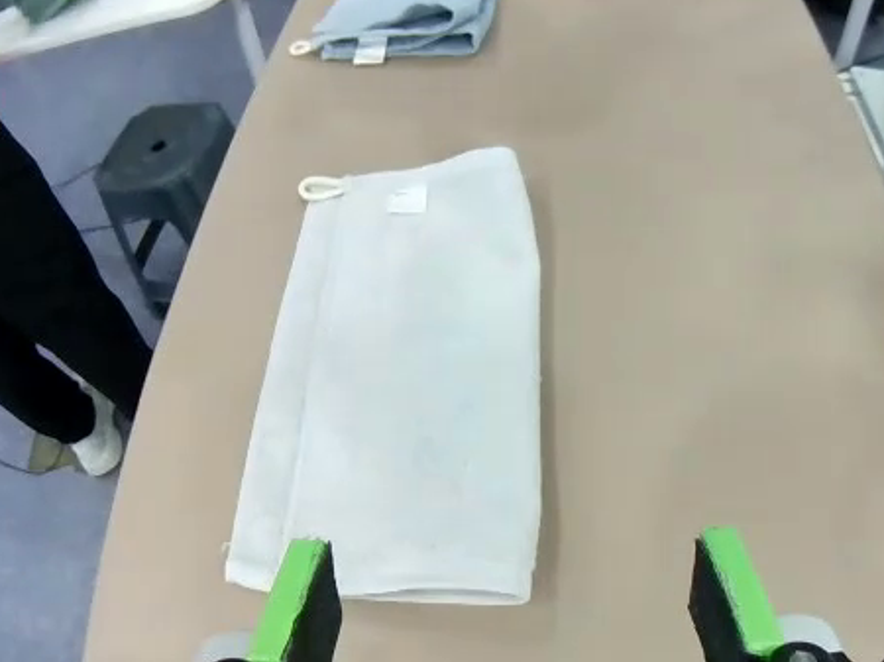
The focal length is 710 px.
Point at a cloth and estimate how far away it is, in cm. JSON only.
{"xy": [391, 450], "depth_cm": 44.8}
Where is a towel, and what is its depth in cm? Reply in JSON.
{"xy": [423, 6], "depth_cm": 64.1}
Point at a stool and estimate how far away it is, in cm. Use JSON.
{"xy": [156, 175], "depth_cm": 123.9}
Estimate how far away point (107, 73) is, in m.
2.172
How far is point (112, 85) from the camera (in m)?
2.135
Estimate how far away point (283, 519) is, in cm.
42.6
